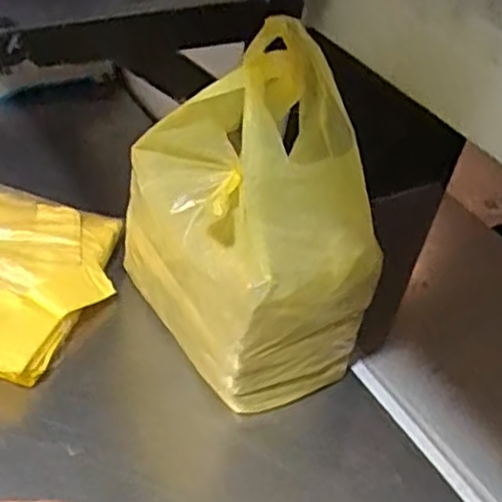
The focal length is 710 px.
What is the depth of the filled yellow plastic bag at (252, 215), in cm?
66.1
